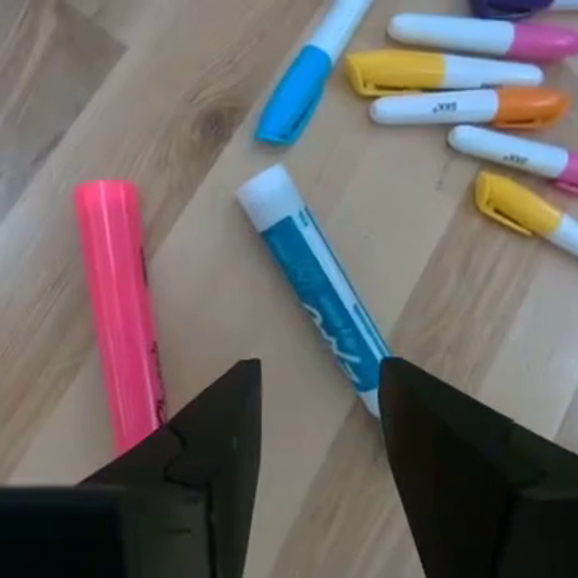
left or right the pink marker at 105,198	left
fingertip move to the blue-and-white marker at 272,203	12 mm to the left, 26 mm up, 69 mm forward
TCP to the pink marker at 105,198 along tool axis	54 mm
gripper line to the pink marker at 105,198, vertical (wrist cam)	30 mm up
